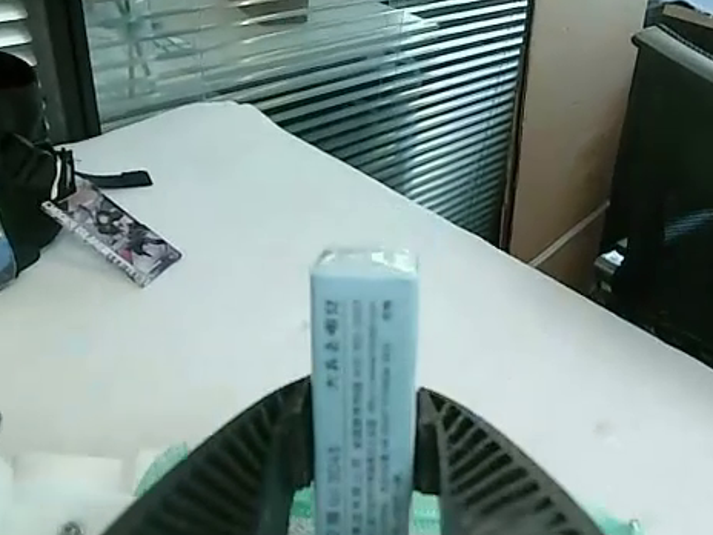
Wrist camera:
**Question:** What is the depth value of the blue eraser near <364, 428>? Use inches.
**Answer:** 4.9 in

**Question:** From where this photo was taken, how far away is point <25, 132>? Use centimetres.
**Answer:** 53.4 cm

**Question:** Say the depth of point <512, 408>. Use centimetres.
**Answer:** 47.2 cm

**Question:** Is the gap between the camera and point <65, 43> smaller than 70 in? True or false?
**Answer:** True

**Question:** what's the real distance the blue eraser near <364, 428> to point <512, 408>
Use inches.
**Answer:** 14.5 in

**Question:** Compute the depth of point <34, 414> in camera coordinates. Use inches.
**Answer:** 17.5 in

